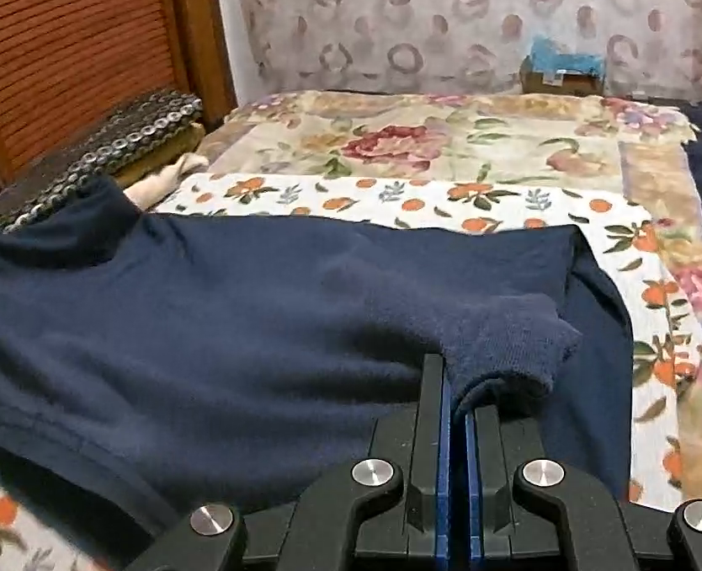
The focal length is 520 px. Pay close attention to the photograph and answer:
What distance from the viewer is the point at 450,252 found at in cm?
34.6

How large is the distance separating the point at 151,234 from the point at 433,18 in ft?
6.089

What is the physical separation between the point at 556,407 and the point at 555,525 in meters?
0.191

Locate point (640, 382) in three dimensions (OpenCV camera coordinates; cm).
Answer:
(16.1, 5.9, 26.0)

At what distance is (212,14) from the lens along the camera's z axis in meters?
2.006

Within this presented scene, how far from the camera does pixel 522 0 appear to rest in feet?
5.649

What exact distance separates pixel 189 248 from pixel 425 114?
1076mm

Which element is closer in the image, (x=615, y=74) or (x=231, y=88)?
(x=615, y=74)

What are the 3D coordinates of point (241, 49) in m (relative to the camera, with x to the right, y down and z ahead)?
(-0.557, -1.088, 2.262)

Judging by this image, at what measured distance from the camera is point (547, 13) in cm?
171.5

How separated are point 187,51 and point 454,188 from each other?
1265 millimetres

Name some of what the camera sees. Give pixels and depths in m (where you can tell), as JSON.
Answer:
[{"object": "navy garment", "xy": [205, 321]}, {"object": "bed", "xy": [459, 144], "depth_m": 1.170}]

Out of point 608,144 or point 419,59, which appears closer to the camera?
point 608,144

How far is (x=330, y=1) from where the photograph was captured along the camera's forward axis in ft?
6.580

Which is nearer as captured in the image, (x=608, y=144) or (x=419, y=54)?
(x=608, y=144)

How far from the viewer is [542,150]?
3.556 ft

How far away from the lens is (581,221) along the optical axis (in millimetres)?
382

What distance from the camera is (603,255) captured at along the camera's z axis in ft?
1.141
